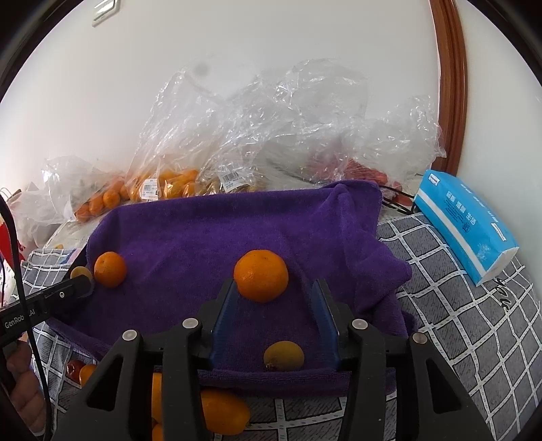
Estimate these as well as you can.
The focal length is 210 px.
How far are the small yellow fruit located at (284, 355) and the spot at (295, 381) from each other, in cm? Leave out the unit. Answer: 2.3
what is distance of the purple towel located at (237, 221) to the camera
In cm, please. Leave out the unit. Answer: 25.5
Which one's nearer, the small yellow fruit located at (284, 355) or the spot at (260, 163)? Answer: small yellow fruit located at (284, 355)
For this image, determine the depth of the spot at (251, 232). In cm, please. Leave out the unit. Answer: 23.7
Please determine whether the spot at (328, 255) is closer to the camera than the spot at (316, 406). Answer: Nope
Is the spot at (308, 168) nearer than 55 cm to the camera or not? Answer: Yep
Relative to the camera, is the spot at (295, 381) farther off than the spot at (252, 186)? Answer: Nope
